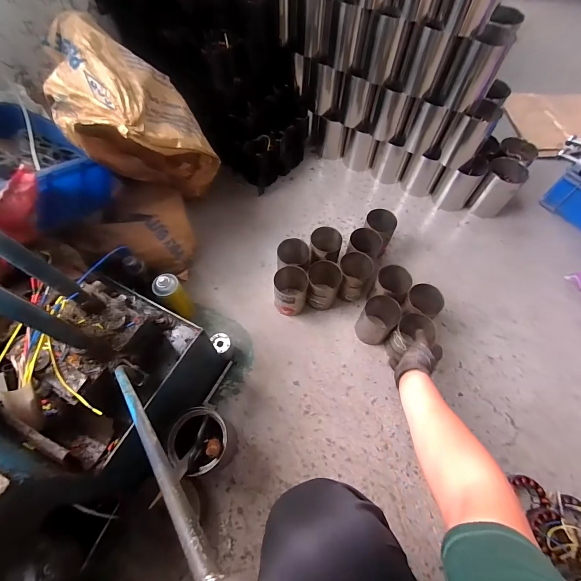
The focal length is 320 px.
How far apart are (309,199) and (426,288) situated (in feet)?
1.72

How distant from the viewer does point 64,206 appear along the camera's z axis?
2.248 ft

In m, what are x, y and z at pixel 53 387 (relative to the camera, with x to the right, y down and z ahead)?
(-0.357, 0.146, 0.475)

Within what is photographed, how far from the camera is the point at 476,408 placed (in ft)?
2.67

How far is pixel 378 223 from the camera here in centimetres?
93.6

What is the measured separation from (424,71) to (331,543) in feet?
3.52

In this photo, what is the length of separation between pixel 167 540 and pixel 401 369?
603 millimetres

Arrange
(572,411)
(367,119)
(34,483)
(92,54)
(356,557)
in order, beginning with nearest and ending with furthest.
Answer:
(356,557) → (34,483) → (92,54) → (572,411) → (367,119)

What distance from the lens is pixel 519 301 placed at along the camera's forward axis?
946 mm

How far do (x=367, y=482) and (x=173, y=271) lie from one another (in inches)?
29.33

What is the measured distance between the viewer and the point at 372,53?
0.90m

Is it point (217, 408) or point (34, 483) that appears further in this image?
point (217, 408)

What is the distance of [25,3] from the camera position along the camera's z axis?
76.3 cm

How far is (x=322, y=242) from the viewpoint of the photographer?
3.015ft

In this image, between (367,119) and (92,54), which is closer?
(92,54)

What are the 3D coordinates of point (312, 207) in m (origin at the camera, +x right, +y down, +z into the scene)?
(0.078, -0.292, 1.114)

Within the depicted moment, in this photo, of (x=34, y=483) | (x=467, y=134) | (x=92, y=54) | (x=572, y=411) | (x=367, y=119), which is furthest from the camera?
(x=367, y=119)

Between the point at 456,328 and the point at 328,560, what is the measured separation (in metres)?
0.78

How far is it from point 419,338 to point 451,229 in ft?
1.96

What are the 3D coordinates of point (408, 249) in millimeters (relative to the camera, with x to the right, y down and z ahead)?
(382, -132, 1027)

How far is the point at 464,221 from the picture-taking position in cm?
112.3

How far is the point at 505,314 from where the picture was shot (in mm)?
935
